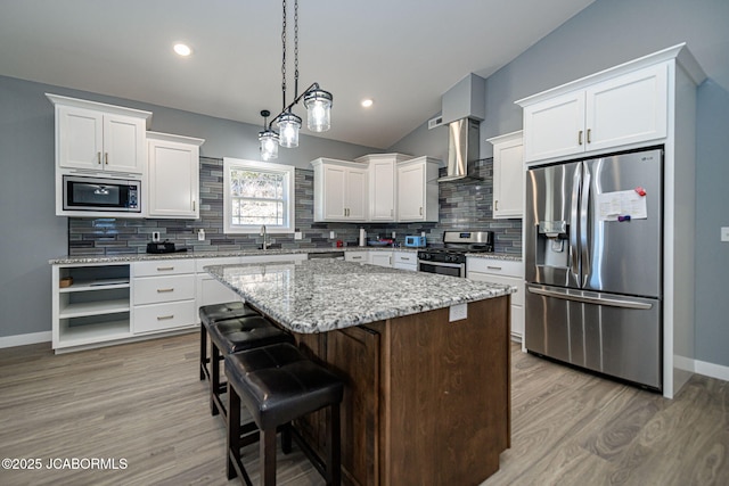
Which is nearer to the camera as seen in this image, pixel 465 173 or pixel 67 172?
pixel 67 172

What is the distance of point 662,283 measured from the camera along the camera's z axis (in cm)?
229

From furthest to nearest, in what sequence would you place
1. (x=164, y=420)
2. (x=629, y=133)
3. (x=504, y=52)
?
(x=504, y=52) > (x=629, y=133) > (x=164, y=420)

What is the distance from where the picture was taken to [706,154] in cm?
261

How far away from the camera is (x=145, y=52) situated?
307 cm

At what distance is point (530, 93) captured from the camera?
148 inches

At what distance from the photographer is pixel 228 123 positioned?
4340 millimetres

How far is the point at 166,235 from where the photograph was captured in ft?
12.9

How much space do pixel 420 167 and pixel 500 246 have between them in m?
1.62

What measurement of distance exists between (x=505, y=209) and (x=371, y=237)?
2526 millimetres

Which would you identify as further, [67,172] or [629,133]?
[67,172]

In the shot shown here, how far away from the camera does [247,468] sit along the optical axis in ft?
5.36

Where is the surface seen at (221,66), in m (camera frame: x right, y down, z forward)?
(-1.52, -1.88, 3.42)

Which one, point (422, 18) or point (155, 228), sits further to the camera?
point (155, 228)

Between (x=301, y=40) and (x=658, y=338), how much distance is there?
396 centimetres

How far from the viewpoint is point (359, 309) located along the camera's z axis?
1.09m

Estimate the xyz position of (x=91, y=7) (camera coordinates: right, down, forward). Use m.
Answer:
(-2.18, -1.88, 2.57)

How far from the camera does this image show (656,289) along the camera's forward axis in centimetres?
229

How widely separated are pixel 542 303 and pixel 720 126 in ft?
6.35

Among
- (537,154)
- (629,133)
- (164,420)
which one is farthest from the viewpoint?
(537,154)

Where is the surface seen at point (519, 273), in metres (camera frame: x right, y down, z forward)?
(1.55, 0.31, 3.21)

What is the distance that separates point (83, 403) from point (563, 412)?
3221mm

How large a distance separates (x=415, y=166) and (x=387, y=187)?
541mm
